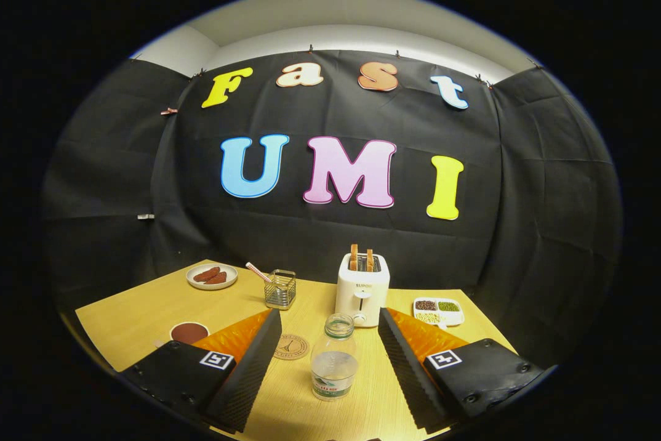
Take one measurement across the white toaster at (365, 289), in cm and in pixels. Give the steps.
Actual size ≈ 11.0 cm
Edges: (337, 287), (387, 292)
Size in pixels = √((387 − 337)² + (292 − 287)²) = 50 px
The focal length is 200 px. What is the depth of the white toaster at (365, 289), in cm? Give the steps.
Depth = focal length × actual size ÷ size in pixels = 200 × 11.0 ÷ 50 = 44.0 cm
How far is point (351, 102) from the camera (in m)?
0.698
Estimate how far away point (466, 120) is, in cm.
66.4
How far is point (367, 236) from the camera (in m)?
0.735
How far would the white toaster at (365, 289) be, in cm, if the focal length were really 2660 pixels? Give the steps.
Depth = focal length × actual size ÷ size in pixels = 2660 × 11.0 ÷ 50 = 585.2 cm
